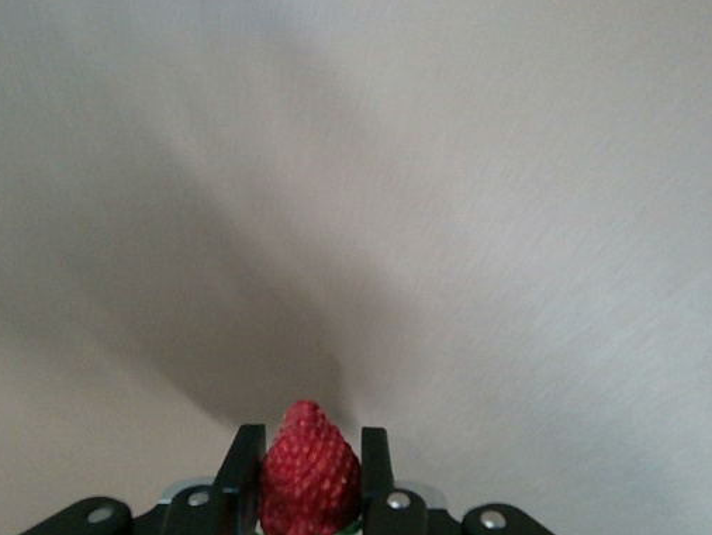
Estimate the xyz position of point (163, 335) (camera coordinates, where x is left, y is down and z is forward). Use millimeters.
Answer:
(61, 22, 171)

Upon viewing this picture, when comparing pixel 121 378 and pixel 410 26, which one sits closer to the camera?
pixel 410 26

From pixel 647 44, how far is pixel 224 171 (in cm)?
12.4

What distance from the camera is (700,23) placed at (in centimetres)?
15.0

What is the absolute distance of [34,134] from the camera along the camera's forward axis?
15.7cm

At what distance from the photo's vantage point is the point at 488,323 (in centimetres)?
17.0

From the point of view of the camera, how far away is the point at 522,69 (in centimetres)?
15.3

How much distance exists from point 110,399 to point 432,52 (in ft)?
0.480

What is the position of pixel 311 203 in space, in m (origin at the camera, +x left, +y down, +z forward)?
(0.013, -0.019, 0.162)

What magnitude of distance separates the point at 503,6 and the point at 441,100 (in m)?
0.029

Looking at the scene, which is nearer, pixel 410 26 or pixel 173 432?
pixel 410 26

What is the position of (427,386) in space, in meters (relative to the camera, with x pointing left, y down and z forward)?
(-0.023, 0.038, 0.174)

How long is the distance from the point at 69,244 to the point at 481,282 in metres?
0.126

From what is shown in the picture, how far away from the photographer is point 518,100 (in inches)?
6.09

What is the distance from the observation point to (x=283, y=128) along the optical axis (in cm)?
15.7

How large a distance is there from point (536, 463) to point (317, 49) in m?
0.147

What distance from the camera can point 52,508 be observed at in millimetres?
185

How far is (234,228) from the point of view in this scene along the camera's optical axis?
6.43 inches

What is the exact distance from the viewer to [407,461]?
0.181 metres

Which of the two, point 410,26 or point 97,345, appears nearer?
point 410,26

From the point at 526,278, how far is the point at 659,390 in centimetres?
5.8
